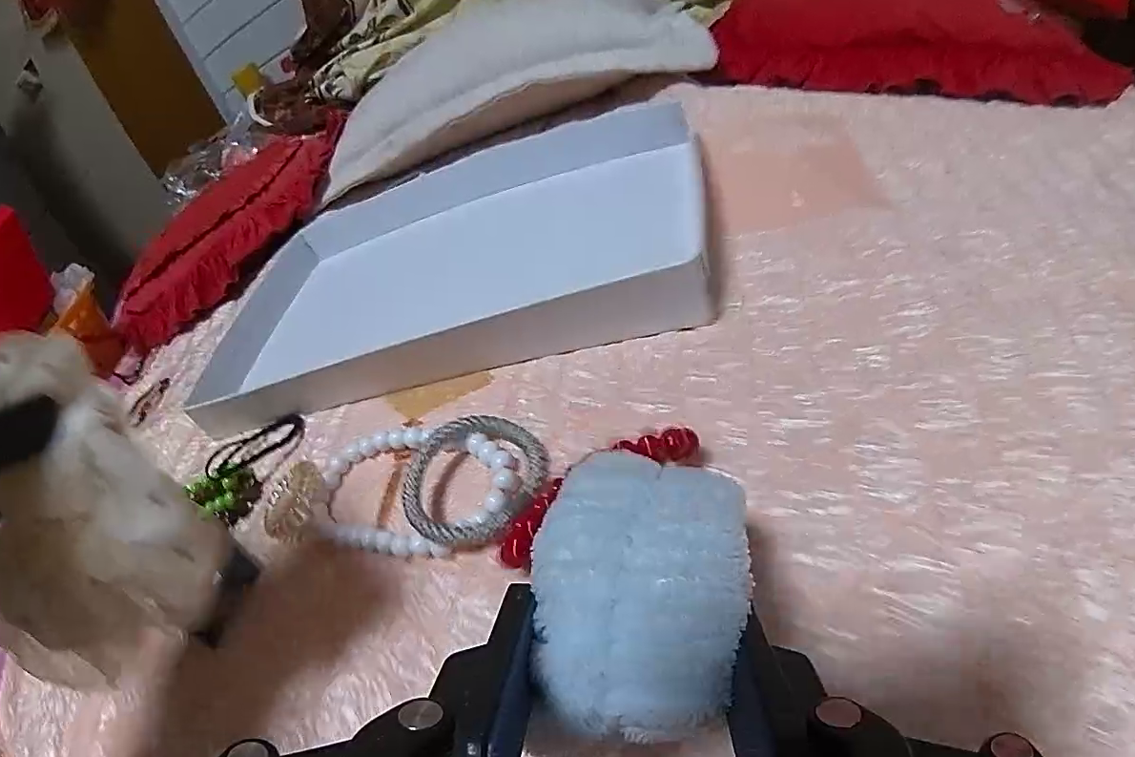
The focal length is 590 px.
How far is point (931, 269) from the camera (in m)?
0.225
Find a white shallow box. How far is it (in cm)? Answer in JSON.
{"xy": [553, 241], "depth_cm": 32.8}
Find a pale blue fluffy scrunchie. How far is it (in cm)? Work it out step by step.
Location: (638, 560)
Endpoints: (535, 597), (750, 597)
Size in pixels = 750 - 535 = 215 px
Actual size ≈ 4.0 cm
Distance = focal length * actual size / size in pixels = 590 * 4.0 / 215 = 11.0 cm
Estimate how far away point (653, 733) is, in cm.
9.4
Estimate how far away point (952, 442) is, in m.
0.174
